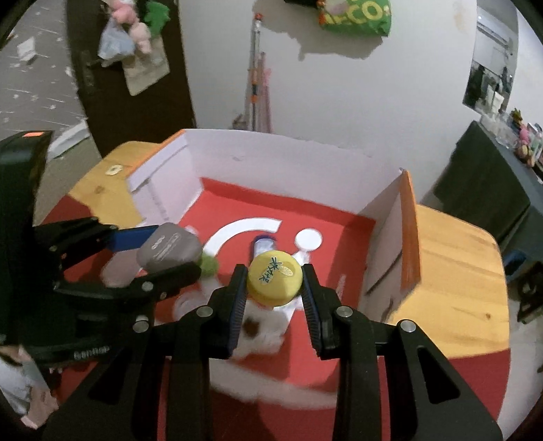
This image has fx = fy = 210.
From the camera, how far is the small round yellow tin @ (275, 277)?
~4.5 inches.

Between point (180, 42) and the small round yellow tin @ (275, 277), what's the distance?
~58.7 inches.

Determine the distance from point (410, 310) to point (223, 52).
~53.5 inches.

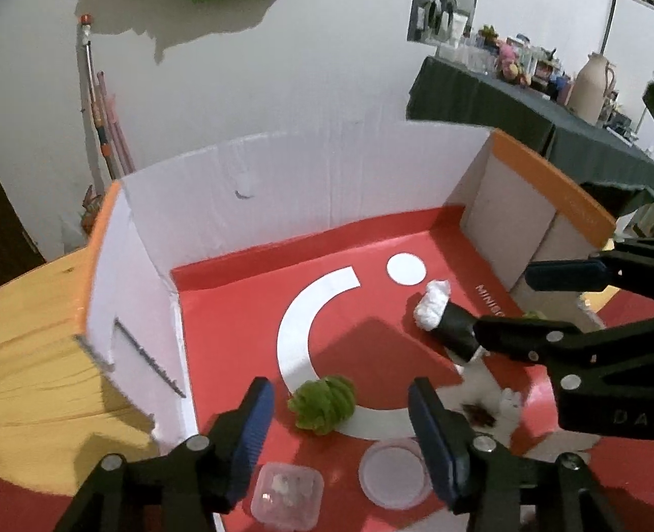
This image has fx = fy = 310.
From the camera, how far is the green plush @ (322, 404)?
~5.8 inches.

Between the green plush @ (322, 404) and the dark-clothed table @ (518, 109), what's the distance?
~35.3 inches.

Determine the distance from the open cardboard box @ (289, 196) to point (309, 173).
~0.8 inches.

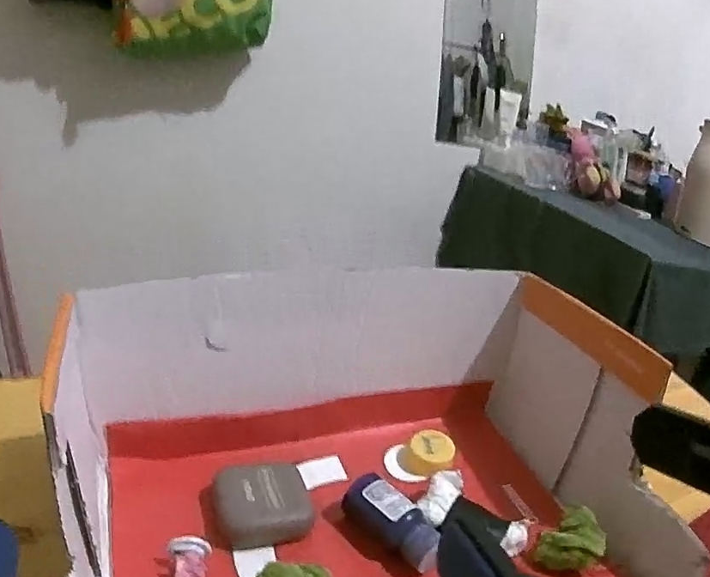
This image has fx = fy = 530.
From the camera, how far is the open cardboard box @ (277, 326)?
~11.2 inches.

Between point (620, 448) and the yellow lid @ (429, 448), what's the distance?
~4.5 inches.

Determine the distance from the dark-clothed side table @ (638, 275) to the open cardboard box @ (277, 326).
~29.7 inches.

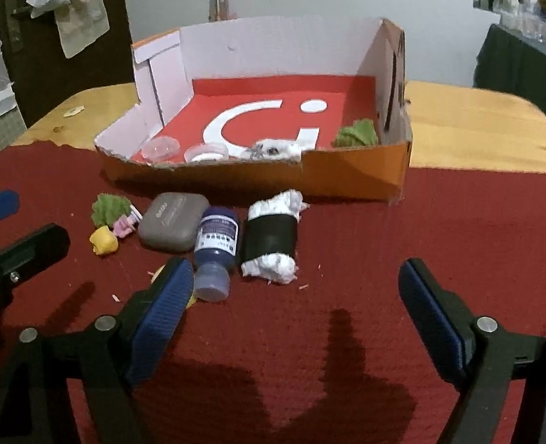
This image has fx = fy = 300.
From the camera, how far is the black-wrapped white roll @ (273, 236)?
~7.1 inches.

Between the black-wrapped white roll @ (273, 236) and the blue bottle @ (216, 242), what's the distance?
~1.3 inches.

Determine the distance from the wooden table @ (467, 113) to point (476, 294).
~11.1 inches.

